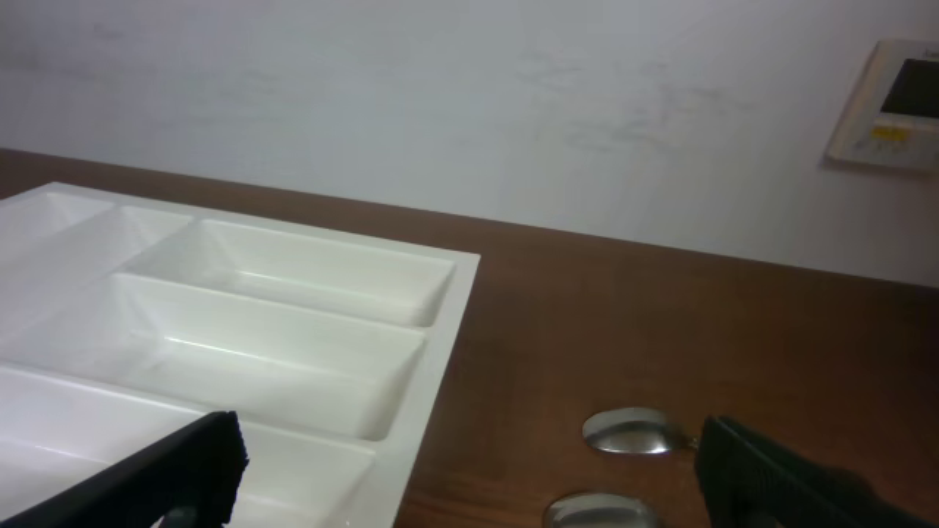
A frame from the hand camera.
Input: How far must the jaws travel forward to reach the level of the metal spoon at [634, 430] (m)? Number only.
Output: 0.179
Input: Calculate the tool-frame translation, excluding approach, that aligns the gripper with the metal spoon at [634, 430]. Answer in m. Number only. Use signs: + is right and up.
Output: [0.116, -0.171]
